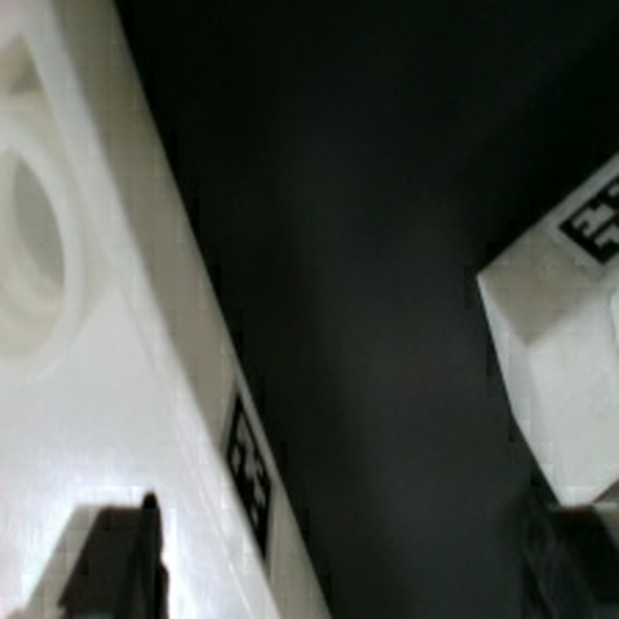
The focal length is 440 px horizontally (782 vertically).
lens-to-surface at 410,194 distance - 12 centimeters
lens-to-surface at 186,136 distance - 11 centimeters
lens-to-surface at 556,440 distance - 11 centimeters
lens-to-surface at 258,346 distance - 13 centimeters
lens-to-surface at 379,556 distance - 14 centimeters
